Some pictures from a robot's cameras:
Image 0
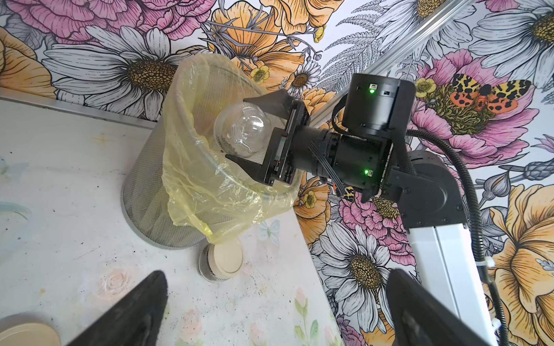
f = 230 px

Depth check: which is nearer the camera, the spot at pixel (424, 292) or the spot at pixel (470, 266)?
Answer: The spot at pixel (424, 292).
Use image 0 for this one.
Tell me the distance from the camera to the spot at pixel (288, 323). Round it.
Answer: Approx. 59 cm.
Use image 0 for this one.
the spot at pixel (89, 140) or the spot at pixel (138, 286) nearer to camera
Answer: The spot at pixel (138, 286).
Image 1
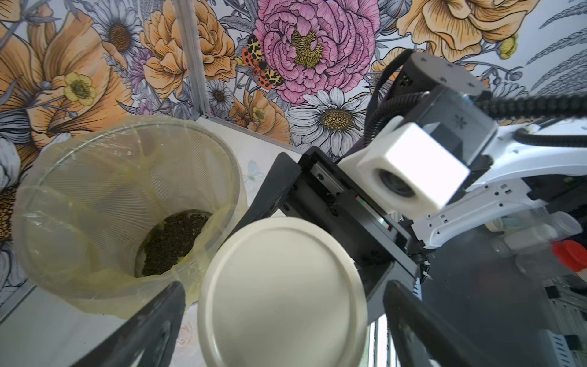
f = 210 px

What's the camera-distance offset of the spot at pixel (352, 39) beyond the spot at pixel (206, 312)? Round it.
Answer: Approx. 44 cm.
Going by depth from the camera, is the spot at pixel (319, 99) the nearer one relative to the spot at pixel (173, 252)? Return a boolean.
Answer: False
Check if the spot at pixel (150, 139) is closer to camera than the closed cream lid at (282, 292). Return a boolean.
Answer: False
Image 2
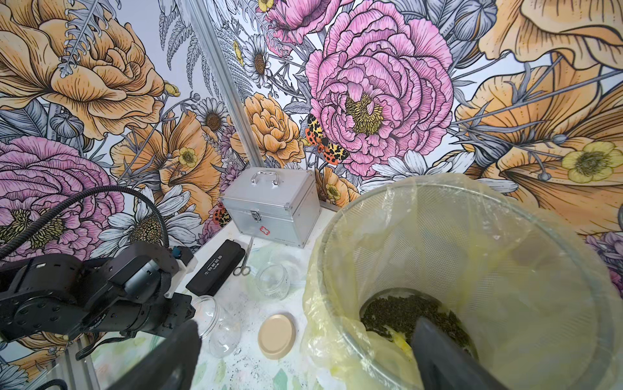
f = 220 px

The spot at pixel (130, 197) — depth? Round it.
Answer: Approx. 60 cm.
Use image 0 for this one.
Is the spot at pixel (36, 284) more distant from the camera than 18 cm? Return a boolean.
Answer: True
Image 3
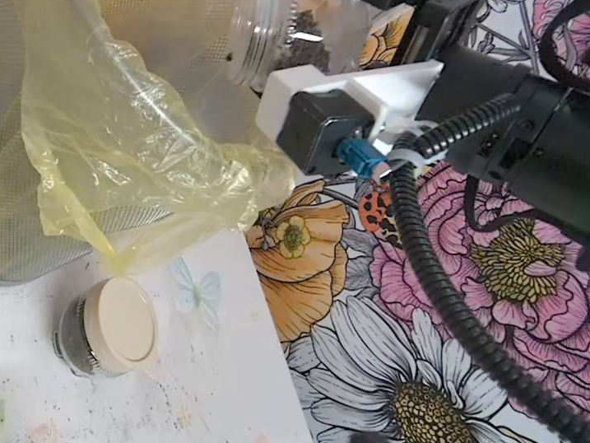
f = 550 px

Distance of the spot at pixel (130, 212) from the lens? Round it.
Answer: Approx. 32 cm.
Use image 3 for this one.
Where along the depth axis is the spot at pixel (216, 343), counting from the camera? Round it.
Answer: Approx. 73 cm.
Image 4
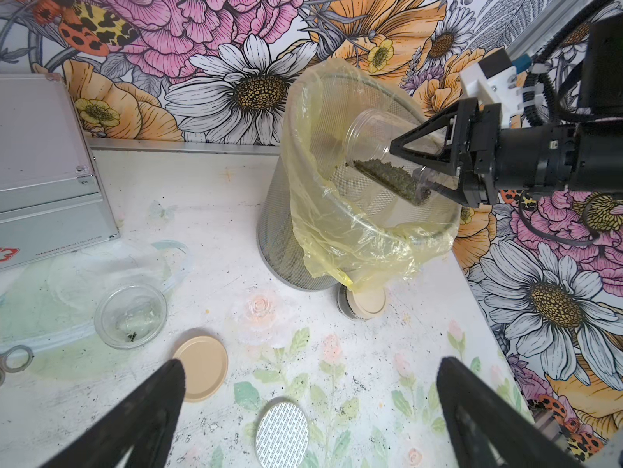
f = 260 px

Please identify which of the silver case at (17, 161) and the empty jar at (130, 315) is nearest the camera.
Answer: The silver case.
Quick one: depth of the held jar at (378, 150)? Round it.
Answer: Approx. 35 cm.
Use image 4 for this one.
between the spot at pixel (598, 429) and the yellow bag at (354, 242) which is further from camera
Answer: The spot at pixel (598, 429).
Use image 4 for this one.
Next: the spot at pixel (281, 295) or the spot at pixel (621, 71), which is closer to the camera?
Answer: The spot at pixel (621, 71).
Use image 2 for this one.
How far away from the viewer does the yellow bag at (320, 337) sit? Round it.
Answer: Approx. 22 cm.
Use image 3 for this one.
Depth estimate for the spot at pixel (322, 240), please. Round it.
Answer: Approx. 94 cm.
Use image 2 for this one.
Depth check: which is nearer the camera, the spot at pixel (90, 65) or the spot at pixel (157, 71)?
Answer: The spot at pixel (90, 65).
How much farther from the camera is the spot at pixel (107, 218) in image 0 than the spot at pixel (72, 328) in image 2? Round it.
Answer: 14 cm.
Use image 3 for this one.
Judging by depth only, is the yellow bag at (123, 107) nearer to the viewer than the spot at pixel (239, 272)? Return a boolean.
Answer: True
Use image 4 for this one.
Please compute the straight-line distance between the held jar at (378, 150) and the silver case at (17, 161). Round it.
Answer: Approx. 41 cm.
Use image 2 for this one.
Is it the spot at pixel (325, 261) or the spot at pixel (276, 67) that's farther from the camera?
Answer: The spot at pixel (276, 67).
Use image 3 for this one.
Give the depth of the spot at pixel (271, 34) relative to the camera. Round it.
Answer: Approx. 38 cm.
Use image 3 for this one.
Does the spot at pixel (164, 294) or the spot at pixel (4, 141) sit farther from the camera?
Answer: The spot at pixel (164, 294).
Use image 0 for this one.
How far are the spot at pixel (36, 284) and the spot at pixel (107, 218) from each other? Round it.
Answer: Approx. 12 cm.
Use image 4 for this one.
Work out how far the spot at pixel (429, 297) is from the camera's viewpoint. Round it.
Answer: Approx. 63 cm.
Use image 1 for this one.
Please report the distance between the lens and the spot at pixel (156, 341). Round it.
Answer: Approx. 8 cm.
